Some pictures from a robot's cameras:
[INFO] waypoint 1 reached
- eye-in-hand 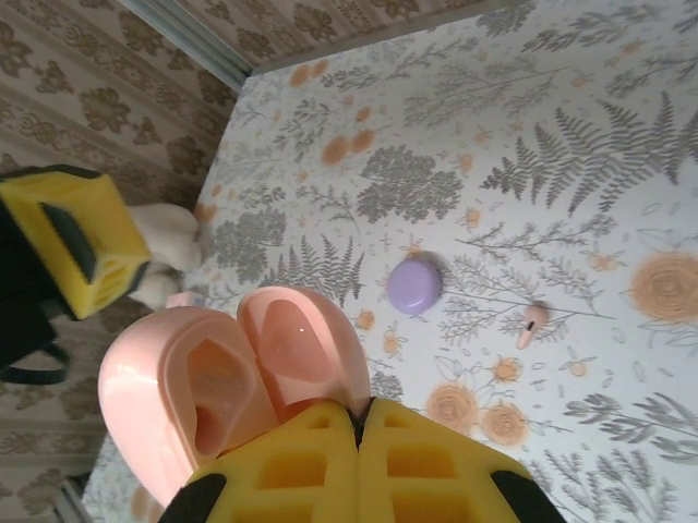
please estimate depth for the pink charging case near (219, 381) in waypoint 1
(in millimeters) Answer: Around 80 millimetres.
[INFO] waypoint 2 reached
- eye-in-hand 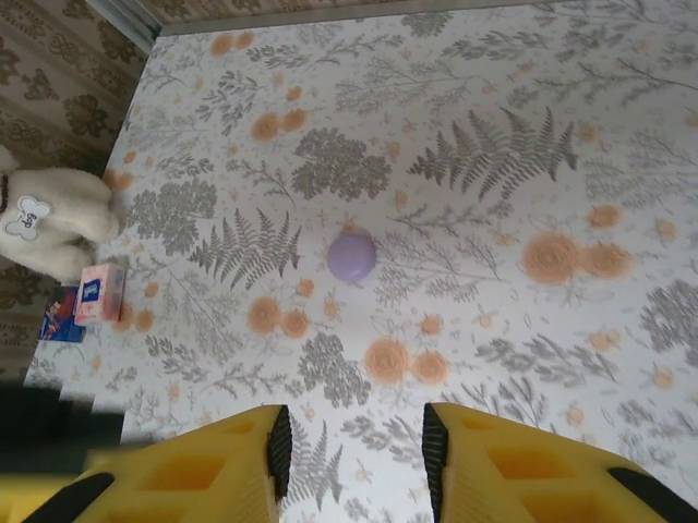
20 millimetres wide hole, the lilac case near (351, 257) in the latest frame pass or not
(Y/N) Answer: N.
